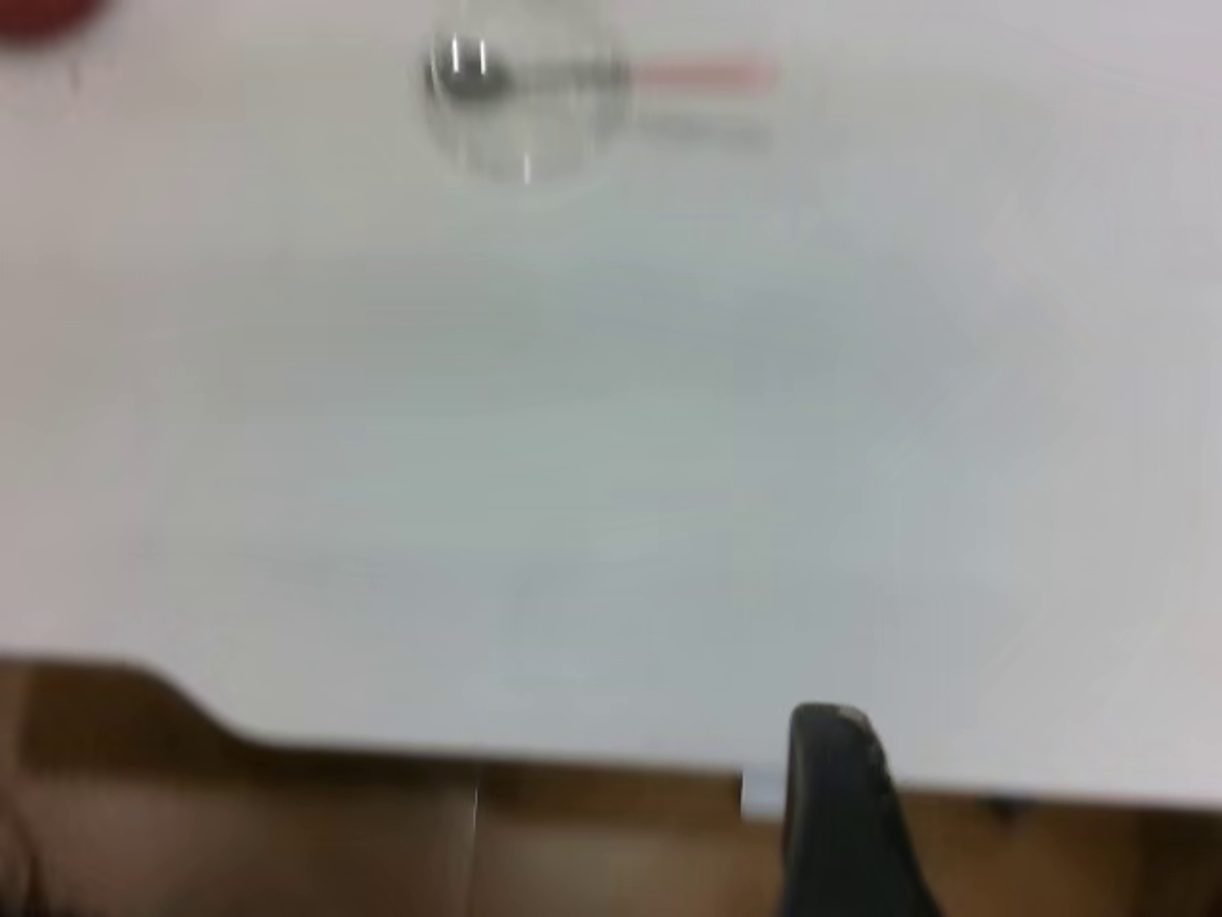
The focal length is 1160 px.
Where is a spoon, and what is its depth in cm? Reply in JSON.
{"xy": [464, 67], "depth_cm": 50.0}
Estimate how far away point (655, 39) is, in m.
0.505
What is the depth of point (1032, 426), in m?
0.465
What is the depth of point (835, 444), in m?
0.464
